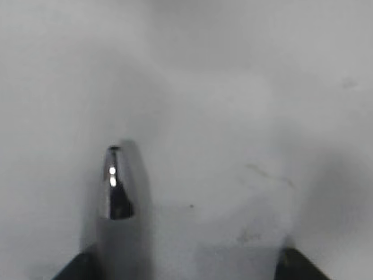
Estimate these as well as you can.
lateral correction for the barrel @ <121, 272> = left
